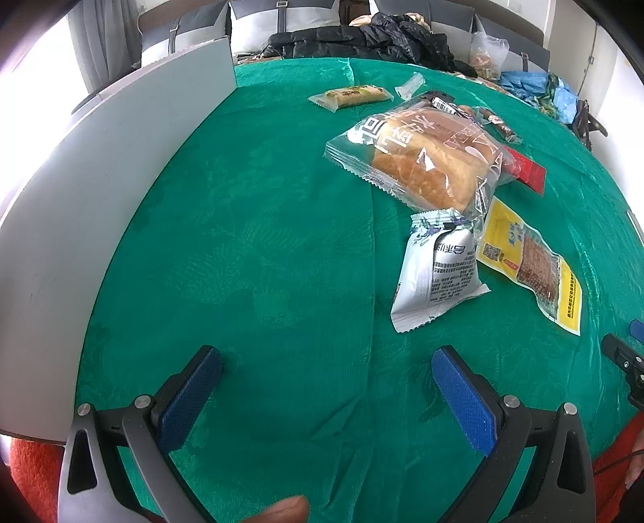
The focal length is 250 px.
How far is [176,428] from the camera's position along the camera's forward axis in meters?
0.060

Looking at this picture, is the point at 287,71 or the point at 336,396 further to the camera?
the point at 287,71

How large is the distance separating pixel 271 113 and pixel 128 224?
7.42 inches

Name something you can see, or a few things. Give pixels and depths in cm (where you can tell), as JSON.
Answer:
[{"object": "small wrapped bar", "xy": [352, 95], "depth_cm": 22.5}, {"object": "pale grey board", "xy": [81, 209]}, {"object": "white sachet", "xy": [437, 268], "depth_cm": 9.8}, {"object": "yellow flat pack", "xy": [531, 266], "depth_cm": 12.3}, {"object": "bagged bread", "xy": [427, 161], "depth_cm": 12.4}, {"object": "red wrapper", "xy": [529, 173]}]

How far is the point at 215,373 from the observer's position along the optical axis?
98mm

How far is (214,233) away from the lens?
14.5 cm

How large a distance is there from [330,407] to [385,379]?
28mm

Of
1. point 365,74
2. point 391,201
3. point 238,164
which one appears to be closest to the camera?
point 391,201

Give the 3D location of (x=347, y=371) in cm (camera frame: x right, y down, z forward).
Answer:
(1.0, 4.3, 10.5)

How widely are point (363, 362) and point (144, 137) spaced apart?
9.47 inches

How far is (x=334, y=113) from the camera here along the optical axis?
0.224 m

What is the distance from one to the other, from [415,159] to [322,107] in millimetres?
171

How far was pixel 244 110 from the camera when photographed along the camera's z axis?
0.240m

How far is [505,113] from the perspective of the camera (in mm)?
285

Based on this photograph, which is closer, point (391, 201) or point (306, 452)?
point (306, 452)

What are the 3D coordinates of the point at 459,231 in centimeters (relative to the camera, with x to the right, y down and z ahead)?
(5.5, -1.8, 9.0)

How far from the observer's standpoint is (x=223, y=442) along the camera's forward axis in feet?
0.289

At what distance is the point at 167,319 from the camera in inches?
4.62
